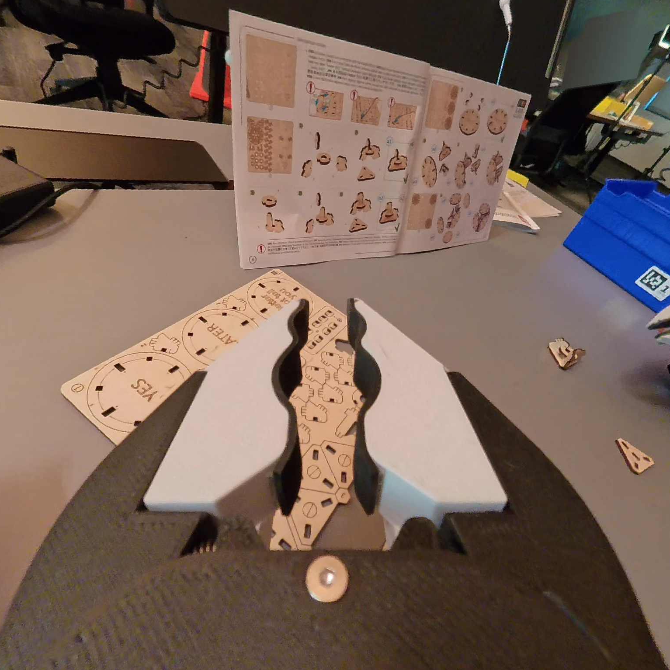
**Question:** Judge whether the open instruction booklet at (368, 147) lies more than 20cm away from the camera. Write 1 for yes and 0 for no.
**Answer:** 1

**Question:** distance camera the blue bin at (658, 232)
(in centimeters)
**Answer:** Approximately 46.5cm.

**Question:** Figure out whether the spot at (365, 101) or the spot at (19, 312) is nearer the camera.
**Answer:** The spot at (19, 312).

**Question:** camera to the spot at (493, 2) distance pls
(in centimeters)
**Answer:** Approximately 35.1cm.

